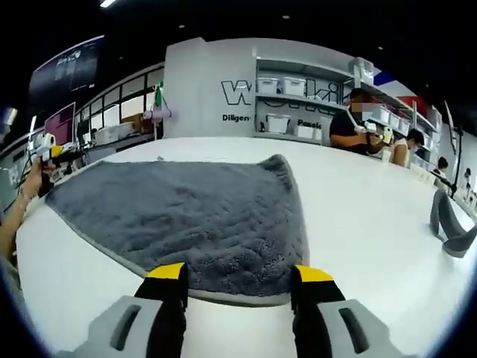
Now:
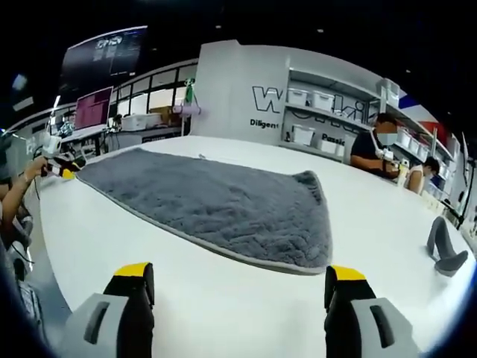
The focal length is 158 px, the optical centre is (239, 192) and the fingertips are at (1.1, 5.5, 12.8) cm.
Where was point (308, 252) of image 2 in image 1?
[265, 271]
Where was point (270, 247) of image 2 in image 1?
[206, 270]
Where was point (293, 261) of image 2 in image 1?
[238, 290]
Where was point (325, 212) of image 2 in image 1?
[296, 203]
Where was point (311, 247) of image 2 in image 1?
[271, 264]
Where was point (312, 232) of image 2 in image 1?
[274, 238]
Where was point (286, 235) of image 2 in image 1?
[234, 246]
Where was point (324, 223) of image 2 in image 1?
[294, 220]
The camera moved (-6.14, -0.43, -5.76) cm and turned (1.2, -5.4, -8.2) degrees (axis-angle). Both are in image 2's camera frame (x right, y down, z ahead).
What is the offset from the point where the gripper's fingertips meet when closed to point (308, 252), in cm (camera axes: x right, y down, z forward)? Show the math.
Match in image 1: (265, 271)
Lens distortion: too large to triangulate
Estimated depth ≈ 16.6 cm
Right of the camera ≈ 8.2 cm
Down from the camera ≈ 7.2 cm
From the fingertips = (right, down, depth) − fingertips = (8.2, 7.2, 16.6) − (1.1, 5.5, 12.8) = (7.1, 1.7, 3.8) cm
Between the fingers? no
